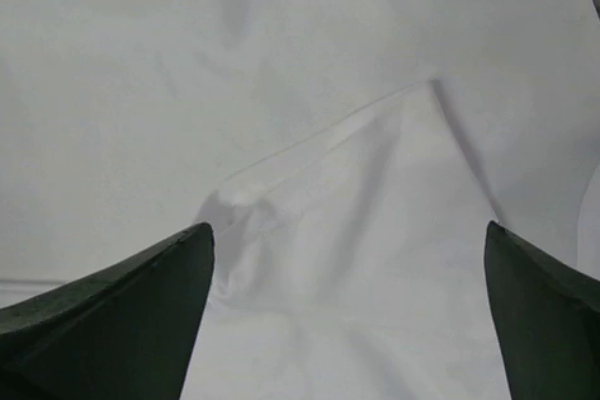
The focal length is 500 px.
Find the distance between the little white cloth near 346,346 and the camera.
approx. 292 millimetres
